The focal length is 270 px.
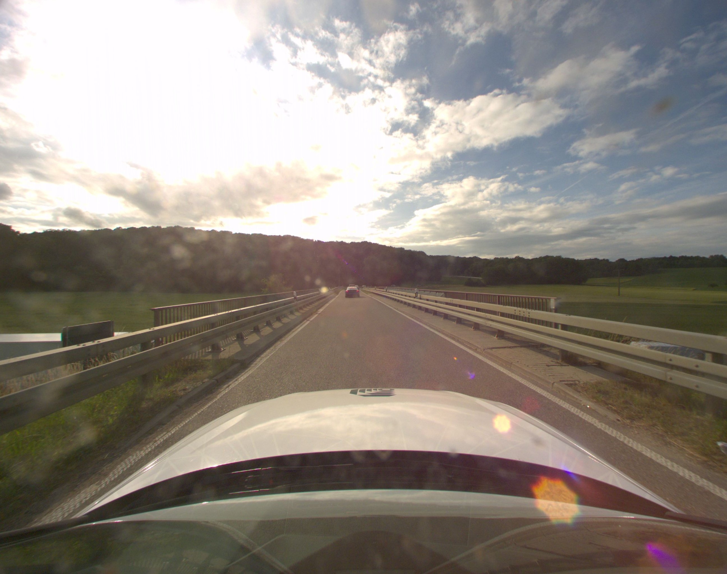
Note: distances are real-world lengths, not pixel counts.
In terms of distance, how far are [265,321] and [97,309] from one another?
70060mm

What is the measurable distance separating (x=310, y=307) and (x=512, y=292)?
460 inches

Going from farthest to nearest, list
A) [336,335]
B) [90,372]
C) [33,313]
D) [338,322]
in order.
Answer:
[33,313]
[338,322]
[336,335]
[90,372]

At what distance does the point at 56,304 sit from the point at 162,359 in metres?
89.7

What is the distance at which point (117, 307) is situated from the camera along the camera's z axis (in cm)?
6012

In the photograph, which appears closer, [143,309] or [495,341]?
[495,341]

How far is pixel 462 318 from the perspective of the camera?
9967 millimetres

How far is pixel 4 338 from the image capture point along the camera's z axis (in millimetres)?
19907

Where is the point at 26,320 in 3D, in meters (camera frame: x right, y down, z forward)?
(-55.09, 5.54, 43.85)

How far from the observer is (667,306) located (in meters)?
79.8

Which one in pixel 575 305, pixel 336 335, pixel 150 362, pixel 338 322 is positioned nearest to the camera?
pixel 150 362

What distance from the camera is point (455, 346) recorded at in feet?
20.2

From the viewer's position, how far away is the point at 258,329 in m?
8.64

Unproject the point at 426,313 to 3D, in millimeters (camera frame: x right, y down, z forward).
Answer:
(2483, 1213, 11746)

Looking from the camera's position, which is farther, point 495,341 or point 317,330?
point 317,330

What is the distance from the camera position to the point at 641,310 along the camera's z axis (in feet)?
226

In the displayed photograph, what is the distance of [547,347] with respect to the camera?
18.1 feet

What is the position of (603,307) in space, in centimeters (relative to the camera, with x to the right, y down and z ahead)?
(6526, 591, 7564)

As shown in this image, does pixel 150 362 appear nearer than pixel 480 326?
Yes

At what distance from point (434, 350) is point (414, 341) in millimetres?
918

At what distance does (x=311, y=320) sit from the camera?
11.6 m

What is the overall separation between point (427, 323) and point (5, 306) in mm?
93719

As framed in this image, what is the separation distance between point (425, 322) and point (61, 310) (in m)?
76.1
